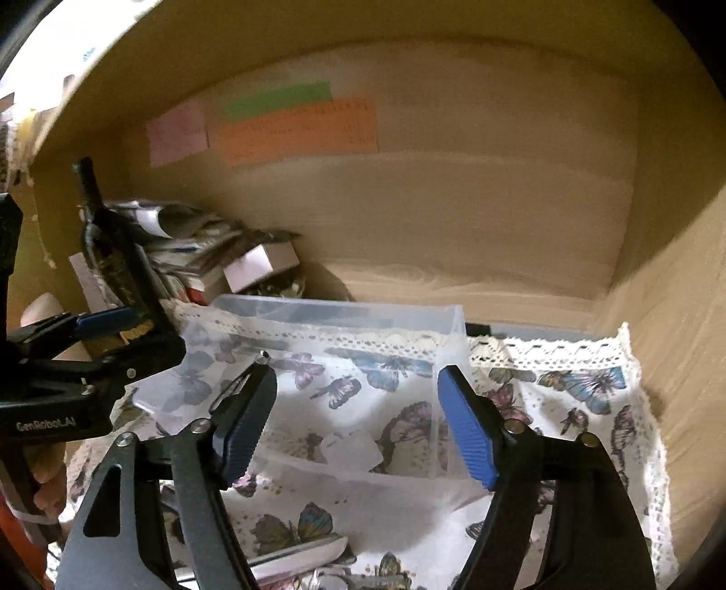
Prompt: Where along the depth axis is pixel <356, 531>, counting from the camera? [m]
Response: approximately 0.152 metres

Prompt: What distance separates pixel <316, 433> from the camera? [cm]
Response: approximately 22.5 centimetres

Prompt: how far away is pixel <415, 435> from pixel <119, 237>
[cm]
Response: approximately 38.4 centimetres

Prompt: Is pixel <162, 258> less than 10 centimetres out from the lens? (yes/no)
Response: no

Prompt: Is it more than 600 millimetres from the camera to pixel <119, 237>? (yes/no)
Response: no

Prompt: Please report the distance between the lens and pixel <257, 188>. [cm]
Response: approximately 33.2 centimetres

